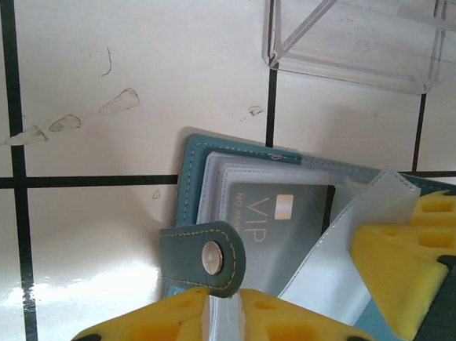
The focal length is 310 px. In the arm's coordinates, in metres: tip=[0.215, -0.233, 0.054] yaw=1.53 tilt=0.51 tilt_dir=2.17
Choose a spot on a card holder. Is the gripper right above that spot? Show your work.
Card holder: at (192, 168)
Where the gripper would land: (180, 253)
Error right in the image: about 0.004 m
Error up in the image: about 0.037 m
Image right, in the arm's axes = (cos(yaw), sin(yaw)) = (cos(1.53), sin(1.53)) = (0.041, 0.999)
Image up, in the arm's axes = (-sin(yaw), cos(yaw)) = (-0.999, 0.041)
Move = error right * image right + error up * image up = 0.004 * (0.041, 0.999) + 0.037 * (-0.999, 0.041) = (-0.037, 0.006) m
Goal = tip + move = (0.215, -0.233) + (-0.037, 0.006) = (0.178, -0.227) m
Distance to move = sqrt((-0.037)^2 + 0.006^2) = 0.037 m
Lined up (within 0.02 m)? 0.037 >= 0.02, so no
